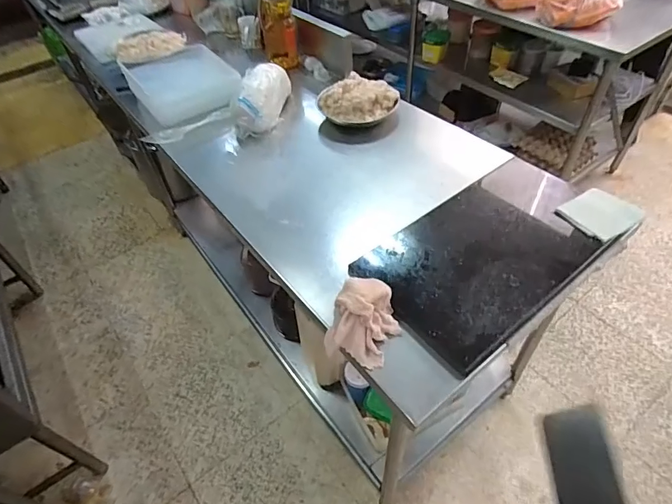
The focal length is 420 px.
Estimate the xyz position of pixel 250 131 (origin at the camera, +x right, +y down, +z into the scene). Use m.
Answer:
(-0.258, -0.363, 1.249)

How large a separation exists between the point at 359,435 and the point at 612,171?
210.0 cm

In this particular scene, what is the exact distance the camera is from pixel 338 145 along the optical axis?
1255 mm

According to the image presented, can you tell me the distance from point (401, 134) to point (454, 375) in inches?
31.23

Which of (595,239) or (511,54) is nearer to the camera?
(595,239)

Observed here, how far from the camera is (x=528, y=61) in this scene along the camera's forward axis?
6.971ft

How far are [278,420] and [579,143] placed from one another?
1675 mm

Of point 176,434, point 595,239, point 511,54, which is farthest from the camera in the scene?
point 511,54

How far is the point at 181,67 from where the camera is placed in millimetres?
1503

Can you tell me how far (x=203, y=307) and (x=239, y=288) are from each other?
262 mm

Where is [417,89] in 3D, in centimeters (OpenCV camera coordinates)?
(50.2, -100.2, 256.0)

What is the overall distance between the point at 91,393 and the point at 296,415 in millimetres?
845

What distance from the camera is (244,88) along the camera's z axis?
1249 mm

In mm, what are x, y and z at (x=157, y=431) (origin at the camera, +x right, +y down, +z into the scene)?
(-656, 660, 1528)

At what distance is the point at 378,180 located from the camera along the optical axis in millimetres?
1103

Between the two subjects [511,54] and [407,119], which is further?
[511,54]

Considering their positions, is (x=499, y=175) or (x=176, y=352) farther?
(x=176, y=352)

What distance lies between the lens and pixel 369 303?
72.7cm

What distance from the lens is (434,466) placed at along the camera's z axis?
138.4cm

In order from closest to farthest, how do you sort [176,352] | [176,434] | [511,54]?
[176,434] < [176,352] < [511,54]

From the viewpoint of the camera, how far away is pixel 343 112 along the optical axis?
1.247 metres

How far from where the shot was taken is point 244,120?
4.078 ft

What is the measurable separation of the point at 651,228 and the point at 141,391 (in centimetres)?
250.2
